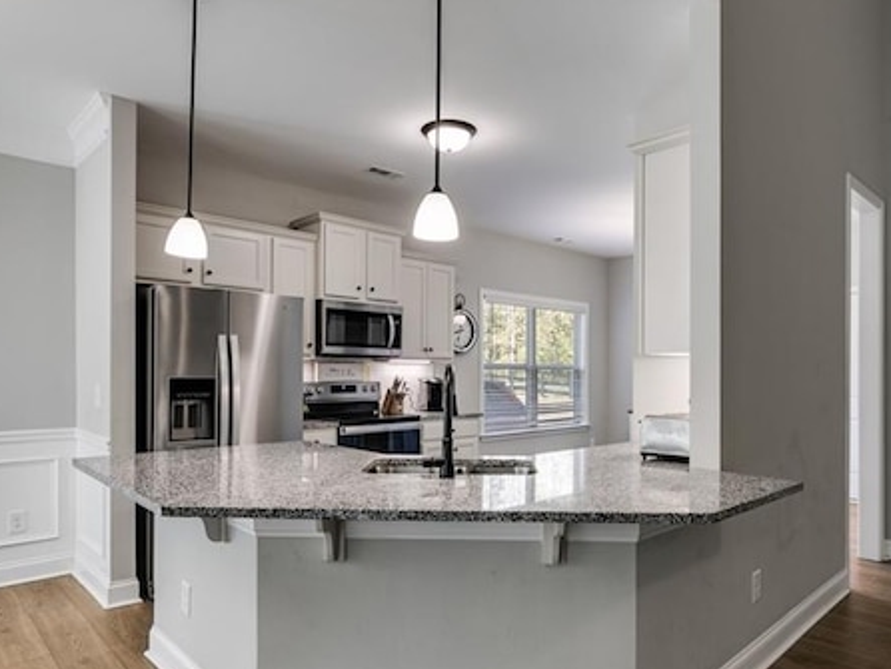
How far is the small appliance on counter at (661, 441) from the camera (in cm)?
262.7
